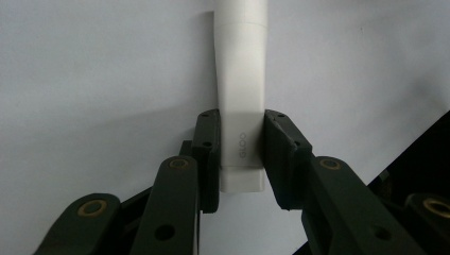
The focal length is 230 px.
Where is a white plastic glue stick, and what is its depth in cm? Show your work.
Location: (239, 14)
Edge pixels: (219, 96), (263, 96)
Span in the image = 263 - 219 = 44 px
Real span ~ 1.7 cm
Distance = focal length * real span / span in the image = 230 * 1.7 / 44 = 8.9 cm
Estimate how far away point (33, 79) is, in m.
0.082
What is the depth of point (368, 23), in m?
0.187
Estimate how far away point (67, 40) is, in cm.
8.6
